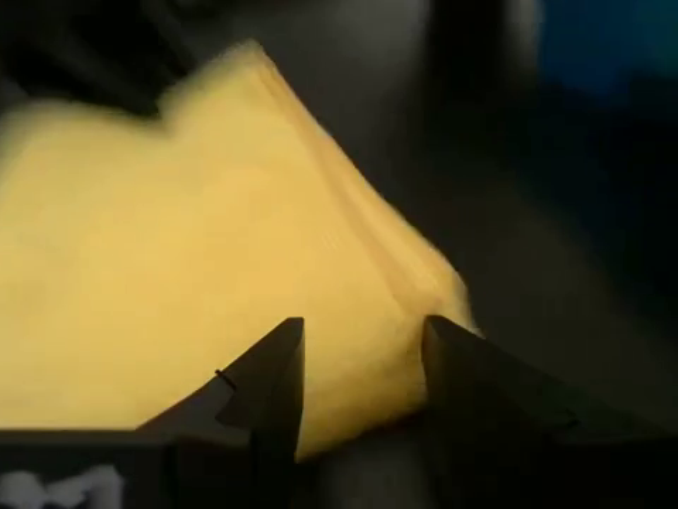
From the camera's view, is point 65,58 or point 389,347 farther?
point 65,58

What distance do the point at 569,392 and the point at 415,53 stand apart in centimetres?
26.0

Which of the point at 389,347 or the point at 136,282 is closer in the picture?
the point at 389,347

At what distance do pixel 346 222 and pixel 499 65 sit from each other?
6.44 inches

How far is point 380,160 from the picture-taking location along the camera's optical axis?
20.5 cm

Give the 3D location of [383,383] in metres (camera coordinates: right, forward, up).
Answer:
(0.012, 0.124, -0.035)

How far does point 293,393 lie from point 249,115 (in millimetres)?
162

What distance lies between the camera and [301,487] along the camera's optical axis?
0.363 ft

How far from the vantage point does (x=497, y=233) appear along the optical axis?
0.165 m

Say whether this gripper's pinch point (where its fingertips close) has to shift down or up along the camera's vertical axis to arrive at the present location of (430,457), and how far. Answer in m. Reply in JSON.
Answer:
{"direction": "down", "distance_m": 0.031}

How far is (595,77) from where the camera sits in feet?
0.720

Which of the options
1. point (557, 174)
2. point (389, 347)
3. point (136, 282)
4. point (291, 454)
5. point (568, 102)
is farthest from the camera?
point (568, 102)

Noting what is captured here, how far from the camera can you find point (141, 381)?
0.135 m

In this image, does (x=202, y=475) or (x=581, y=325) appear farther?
(x=581, y=325)

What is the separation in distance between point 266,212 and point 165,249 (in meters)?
0.040

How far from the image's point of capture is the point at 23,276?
0.168m

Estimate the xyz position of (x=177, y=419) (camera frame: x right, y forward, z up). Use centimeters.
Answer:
(-2.1, 5.9, -2.2)

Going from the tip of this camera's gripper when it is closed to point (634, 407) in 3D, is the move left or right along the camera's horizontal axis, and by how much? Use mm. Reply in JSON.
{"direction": "right", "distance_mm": 68}

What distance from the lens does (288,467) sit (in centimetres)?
8.5

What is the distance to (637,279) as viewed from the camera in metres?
0.146

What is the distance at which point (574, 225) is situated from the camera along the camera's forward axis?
0.165 meters

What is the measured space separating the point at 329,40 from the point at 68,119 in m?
0.173

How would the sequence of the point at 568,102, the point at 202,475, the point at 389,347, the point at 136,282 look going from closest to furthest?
the point at 202,475 → the point at 389,347 → the point at 136,282 → the point at 568,102

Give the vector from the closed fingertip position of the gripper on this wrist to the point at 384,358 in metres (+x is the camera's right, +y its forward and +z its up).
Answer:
(0.007, 0.018, -0.009)

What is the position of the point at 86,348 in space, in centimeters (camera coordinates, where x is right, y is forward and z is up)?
(-8.2, 14.5, -3.1)

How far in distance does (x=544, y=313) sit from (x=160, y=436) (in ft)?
0.425

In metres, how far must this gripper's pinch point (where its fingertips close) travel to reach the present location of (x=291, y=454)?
0.033
